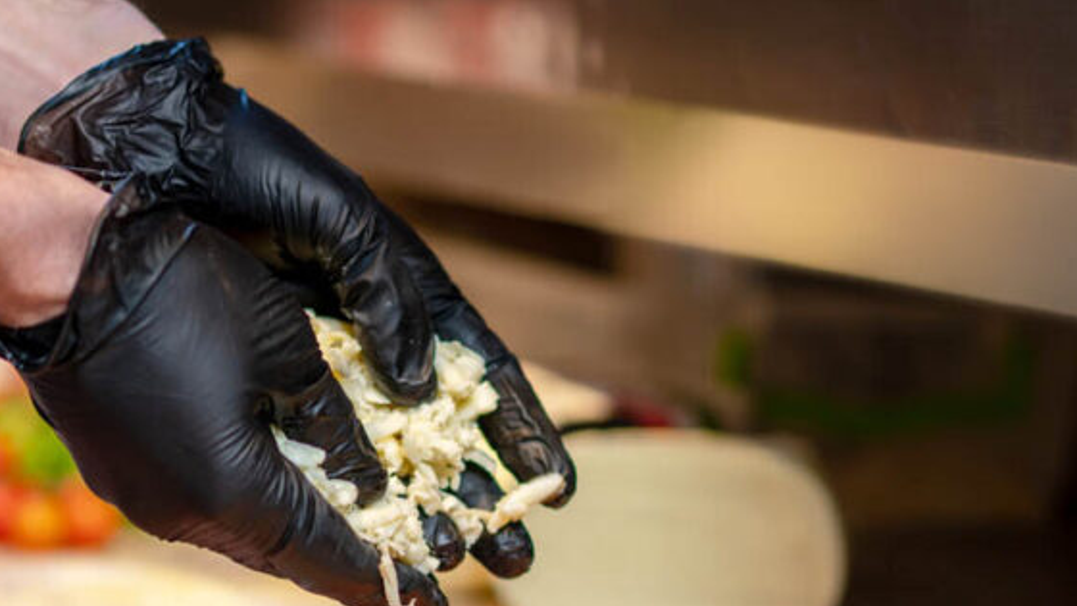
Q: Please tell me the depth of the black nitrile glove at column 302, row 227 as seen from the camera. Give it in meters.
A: 1.014 m
